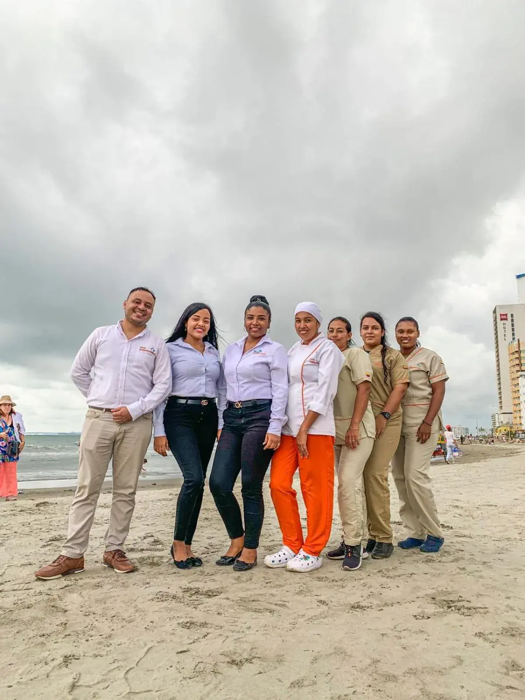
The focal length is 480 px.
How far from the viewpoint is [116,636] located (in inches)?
99.7

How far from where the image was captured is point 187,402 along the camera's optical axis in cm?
400

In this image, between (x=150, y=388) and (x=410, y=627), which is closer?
(x=410, y=627)

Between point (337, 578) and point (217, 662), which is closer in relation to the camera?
point (217, 662)

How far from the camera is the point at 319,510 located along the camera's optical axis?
3777mm

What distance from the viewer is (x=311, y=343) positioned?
409 cm

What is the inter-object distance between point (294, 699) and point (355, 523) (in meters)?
2.01

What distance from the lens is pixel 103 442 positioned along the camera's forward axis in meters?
3.82

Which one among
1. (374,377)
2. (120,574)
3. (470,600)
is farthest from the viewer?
(374,377)

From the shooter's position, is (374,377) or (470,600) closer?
(470,600)

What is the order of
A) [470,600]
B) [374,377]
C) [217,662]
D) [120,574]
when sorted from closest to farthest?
[217,662] → [470,600] → [120,574] → [374,377]

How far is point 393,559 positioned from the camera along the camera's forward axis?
4.06m

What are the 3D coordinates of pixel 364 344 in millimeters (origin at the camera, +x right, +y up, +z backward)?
(995, 53, -4629)

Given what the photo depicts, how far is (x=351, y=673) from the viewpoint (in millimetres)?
2119

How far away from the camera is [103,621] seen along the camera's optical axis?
8.98 feet

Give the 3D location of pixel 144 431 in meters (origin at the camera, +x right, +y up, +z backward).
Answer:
(-0.99, -0.68, -3.98)

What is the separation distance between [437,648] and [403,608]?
548 mm

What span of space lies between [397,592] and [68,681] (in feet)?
6.83

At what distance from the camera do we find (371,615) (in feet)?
9.12

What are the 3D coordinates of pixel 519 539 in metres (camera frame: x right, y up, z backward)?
(2.60, -1.92, -4.81)

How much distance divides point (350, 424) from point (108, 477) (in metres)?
14.7

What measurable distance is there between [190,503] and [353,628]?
5.56 feet

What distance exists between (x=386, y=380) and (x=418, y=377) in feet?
1.29
